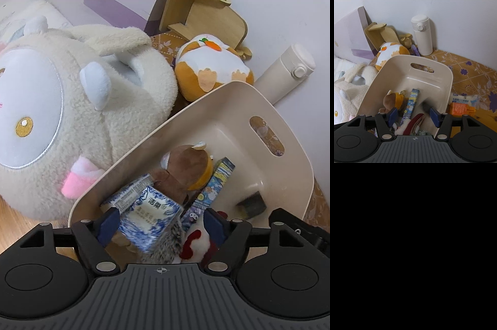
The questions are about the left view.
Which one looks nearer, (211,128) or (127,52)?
(127,52)

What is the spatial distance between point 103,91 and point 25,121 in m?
0.078

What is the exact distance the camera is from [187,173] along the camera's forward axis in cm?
24.0

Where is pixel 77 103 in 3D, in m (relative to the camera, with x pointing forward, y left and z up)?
(0.153, 0.078, 0.056)

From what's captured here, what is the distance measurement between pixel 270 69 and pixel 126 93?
0.298 metres

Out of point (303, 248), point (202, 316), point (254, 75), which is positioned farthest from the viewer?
point (254, 75)

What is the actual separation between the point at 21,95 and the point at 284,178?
0.383 metres

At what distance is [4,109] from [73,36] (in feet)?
0.493

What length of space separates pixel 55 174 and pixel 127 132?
8.1 centimetres

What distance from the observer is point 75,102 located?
0.152m

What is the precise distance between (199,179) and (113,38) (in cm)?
22.2

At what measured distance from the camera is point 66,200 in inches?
6.38

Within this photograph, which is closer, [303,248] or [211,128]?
[303,248]

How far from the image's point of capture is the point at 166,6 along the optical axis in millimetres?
332

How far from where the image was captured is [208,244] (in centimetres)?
21.7

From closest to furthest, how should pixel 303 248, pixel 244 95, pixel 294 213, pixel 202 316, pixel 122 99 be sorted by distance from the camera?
pixel 202 316 → pixel 303 248 → pixel 122 99 → pixel 294 213 → pixel 244 95

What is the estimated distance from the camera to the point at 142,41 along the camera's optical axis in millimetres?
234

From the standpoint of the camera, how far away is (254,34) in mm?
317

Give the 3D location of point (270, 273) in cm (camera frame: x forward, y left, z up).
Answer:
(5.2, -3.8, -3.9)

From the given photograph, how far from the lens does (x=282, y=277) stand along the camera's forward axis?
0.048m

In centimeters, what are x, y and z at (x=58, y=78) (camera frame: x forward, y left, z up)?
(14.6, 10.0, 8.3)

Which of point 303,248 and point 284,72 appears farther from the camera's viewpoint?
point 284,72

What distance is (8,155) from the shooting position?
13.5 centimetres
